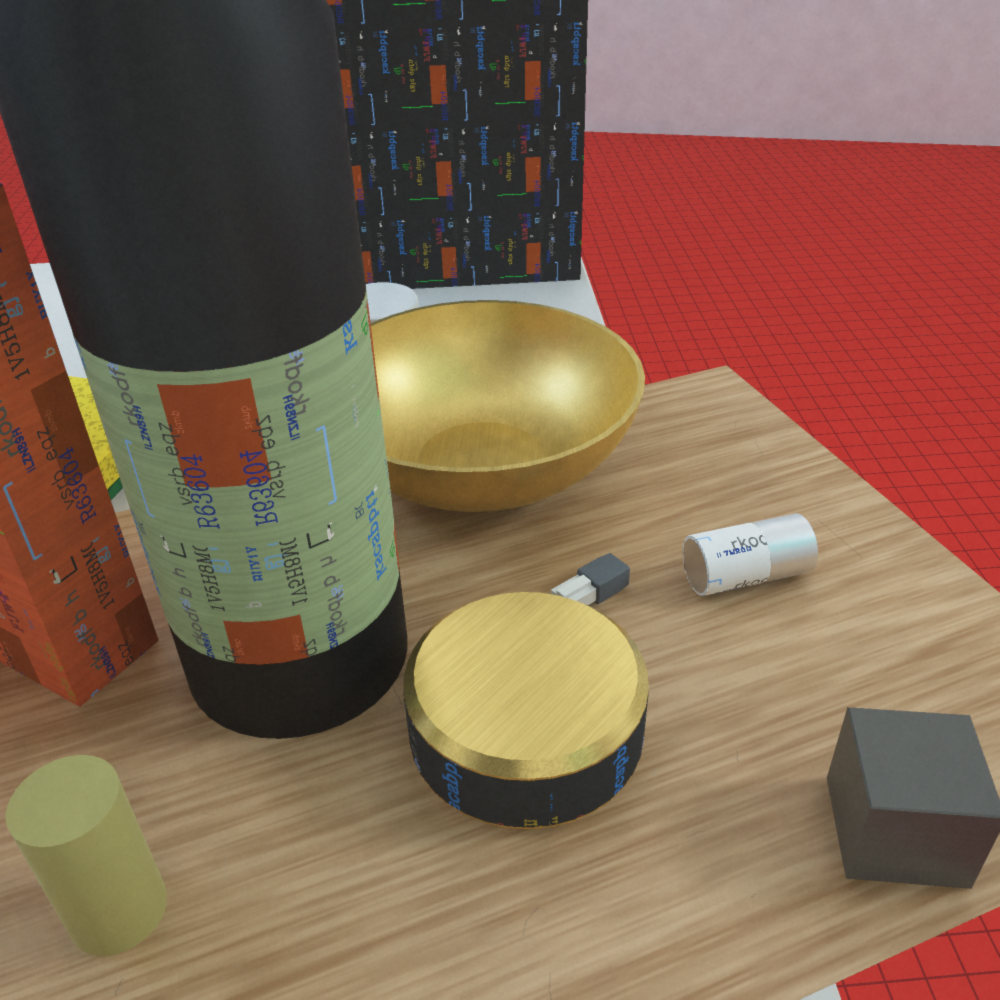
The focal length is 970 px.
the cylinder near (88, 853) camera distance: 265 mm
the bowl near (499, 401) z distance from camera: 523 mm
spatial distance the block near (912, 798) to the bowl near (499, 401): 302 mm
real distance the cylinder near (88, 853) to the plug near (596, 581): 215 mm
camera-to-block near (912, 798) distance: 285 mm
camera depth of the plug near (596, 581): 402 mm
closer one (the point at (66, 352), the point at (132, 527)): the point at (132, 527)
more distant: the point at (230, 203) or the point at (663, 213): the point at (663, 213)
